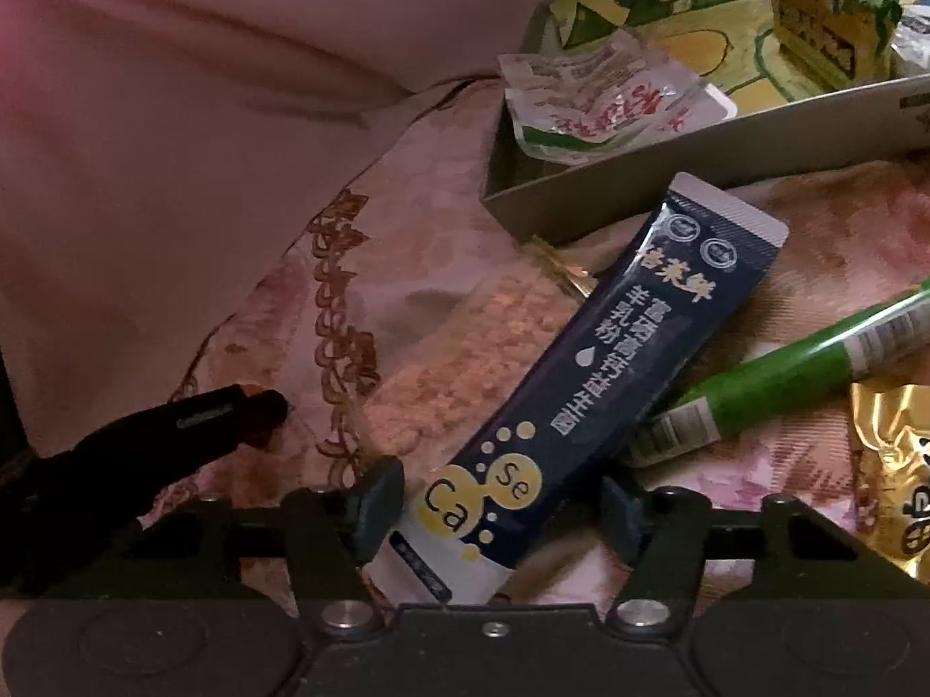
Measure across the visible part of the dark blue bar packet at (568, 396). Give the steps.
Physical size ≈ 3.6 cm
Edges: (533, 367), (625, 443)
Apparent size = √((625 − 533)² + (443 − 367)²) = 119 px
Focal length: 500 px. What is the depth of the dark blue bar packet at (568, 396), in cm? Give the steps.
Depth = focal length × physical size / apparent size = 500 × 3.6 / 119 = 15.1 cm
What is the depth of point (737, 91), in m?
0.204
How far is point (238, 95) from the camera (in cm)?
38.9
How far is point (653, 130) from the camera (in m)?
0.195
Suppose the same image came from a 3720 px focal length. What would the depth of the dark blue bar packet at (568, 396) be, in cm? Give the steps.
Depth = focal length × physical size / apparent size = 3720 × 3.6 / 119 = 112.5 cm
